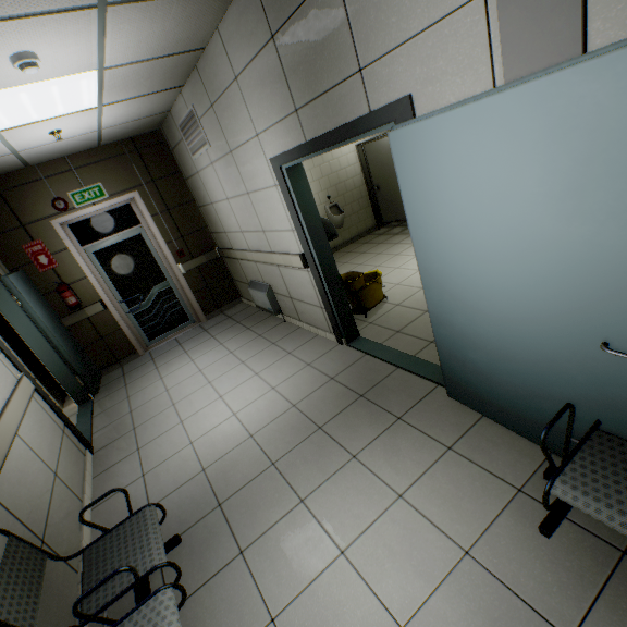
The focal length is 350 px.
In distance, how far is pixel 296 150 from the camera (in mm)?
3038

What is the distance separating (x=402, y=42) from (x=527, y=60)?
697mm

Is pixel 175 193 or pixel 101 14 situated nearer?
pixel 101 14

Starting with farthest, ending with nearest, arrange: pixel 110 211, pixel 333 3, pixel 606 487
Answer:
pixel 110 211, pixel 333 3, pixel 606 487

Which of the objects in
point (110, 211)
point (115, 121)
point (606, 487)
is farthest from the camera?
point (110, 211)

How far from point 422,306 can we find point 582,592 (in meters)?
3.19

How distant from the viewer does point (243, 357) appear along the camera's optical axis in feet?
16.0

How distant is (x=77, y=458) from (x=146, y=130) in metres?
4.90

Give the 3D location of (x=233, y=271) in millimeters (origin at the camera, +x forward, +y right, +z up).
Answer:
(6738, -1529, 789)

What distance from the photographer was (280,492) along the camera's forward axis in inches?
102

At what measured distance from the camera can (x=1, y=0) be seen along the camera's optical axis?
190 cm

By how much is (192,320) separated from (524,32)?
654cm

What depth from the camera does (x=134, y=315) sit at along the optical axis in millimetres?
6408

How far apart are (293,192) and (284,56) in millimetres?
1094

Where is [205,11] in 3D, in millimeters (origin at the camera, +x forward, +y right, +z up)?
(2775, -830, 2315)

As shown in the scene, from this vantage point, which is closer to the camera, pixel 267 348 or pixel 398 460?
pixel 398 460

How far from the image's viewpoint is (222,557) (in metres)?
2.29

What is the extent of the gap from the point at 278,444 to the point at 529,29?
10.0ft

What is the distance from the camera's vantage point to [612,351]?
4.65 ft

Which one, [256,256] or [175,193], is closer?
[256,256]

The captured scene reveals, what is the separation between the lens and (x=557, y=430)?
1975 millimetres

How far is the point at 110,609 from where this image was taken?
2245 mm

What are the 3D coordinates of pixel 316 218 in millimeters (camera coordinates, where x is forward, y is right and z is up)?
(3642, 30, 979)
